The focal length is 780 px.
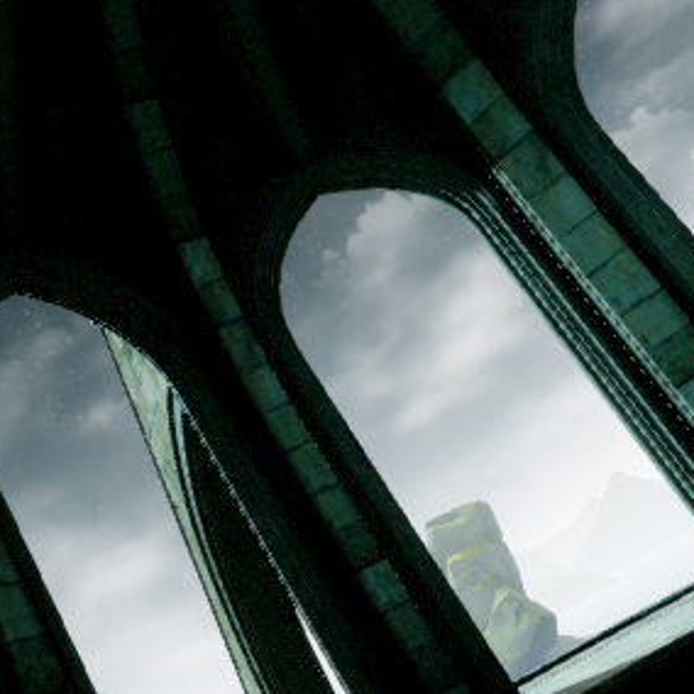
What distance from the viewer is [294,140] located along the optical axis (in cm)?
862

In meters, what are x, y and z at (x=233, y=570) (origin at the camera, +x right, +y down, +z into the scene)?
(-1.36, 2.65, 8.84)

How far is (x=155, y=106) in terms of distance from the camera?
24.8ft

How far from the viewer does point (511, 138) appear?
7.96m

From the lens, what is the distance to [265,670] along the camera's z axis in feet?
29.0

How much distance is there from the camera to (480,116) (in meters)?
8.03

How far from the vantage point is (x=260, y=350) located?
294 inches

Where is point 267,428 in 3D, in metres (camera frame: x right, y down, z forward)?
(-0.76, 0.77, 7.12)

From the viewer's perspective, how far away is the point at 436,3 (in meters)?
7.98

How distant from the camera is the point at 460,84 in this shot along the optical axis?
8048 millimetres

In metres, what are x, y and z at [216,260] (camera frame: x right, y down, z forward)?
(-1.31, -0.78, 7.65)

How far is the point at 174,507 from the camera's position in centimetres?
968
